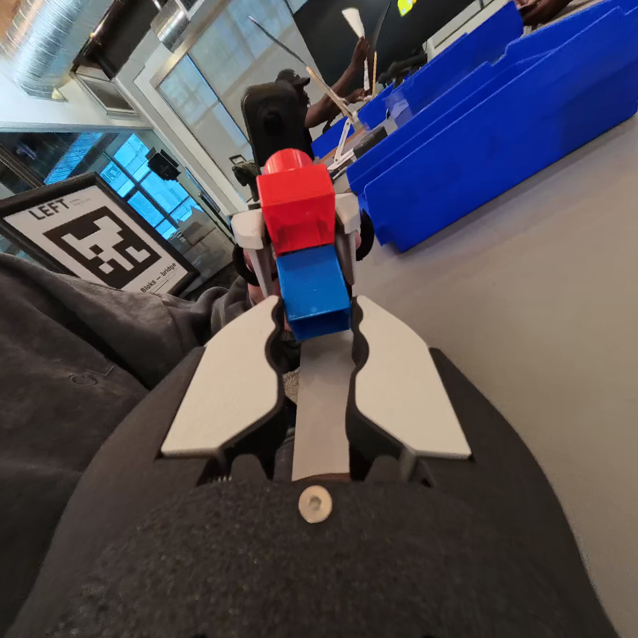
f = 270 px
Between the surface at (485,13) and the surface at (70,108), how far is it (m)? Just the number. 5.29
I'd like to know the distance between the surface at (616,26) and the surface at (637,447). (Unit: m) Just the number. 0.35
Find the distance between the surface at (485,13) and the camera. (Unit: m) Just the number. 3.58
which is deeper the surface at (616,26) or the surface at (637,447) surface at (616,26)
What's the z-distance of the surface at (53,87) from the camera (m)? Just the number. 2.70
